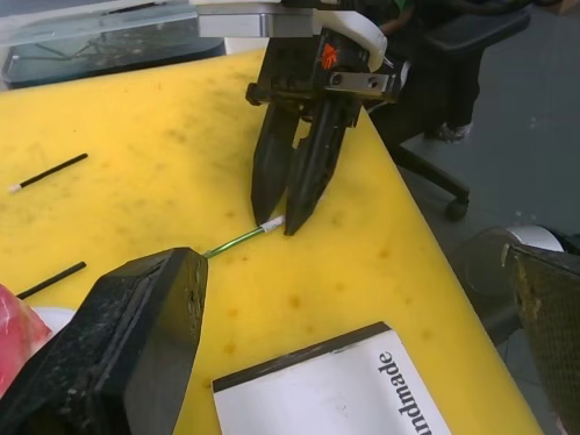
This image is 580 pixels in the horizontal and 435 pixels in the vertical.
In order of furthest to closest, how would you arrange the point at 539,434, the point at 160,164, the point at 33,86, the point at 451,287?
the point at 33,86
the point at 160,164
the point at 451,287
the point at 539,434

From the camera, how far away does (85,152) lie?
32.0 cm

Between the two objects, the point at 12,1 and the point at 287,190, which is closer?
the point at 287,190

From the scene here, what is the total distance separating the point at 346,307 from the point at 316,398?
0.05 meters

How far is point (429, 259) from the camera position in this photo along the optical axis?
0.768ft

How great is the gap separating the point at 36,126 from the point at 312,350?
0.28 m

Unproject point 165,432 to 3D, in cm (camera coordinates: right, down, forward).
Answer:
(-1.9, 3.3, 7.1)

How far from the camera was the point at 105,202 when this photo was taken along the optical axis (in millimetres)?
283

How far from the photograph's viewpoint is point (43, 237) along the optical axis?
0.877 feet

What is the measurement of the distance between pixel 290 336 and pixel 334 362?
2.7cm

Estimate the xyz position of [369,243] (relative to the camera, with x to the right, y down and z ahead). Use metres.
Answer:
(0.042, 0.014, 0.243)

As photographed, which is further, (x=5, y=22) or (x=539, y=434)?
(x=5, y=22)

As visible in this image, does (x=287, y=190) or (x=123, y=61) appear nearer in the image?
(x=287, y=190)

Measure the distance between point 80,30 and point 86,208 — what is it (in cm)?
25.1

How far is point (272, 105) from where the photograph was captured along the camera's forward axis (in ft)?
0.86

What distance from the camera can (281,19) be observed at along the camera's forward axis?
0.18 m

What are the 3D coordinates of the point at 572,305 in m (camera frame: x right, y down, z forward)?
(0.046, 0.014, 0.072)

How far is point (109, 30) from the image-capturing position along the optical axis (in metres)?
0.38

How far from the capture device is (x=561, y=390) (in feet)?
0.25

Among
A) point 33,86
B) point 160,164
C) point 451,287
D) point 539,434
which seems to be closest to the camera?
point 539,434

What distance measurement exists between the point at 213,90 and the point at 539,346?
1.062 ft

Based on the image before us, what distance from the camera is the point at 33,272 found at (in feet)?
0.82

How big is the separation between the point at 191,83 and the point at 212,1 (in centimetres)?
19.4
